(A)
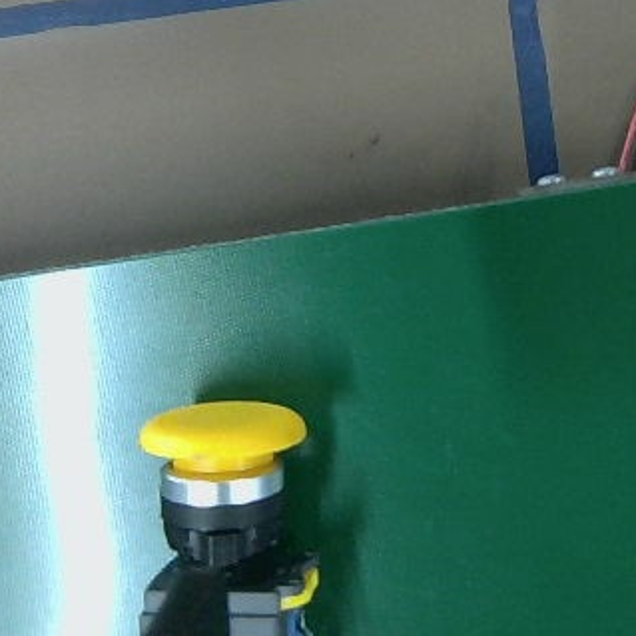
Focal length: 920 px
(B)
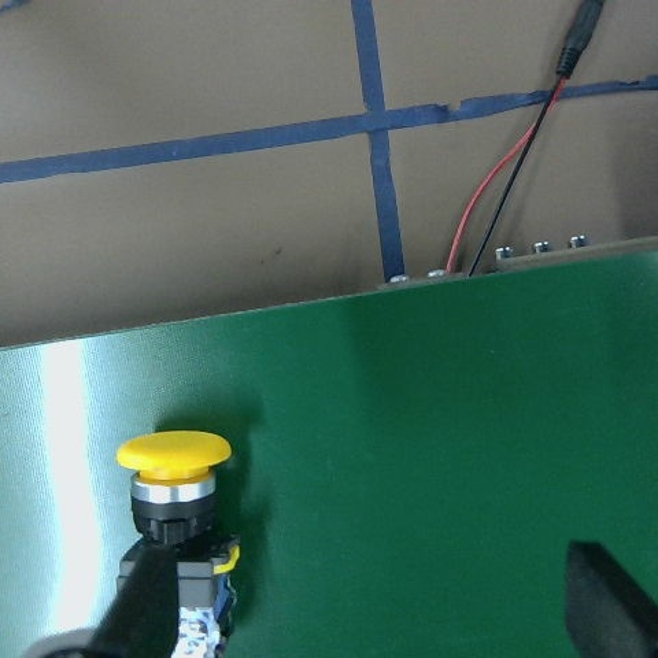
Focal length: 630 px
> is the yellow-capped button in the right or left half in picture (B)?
left
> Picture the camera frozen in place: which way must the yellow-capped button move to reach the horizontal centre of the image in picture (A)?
right
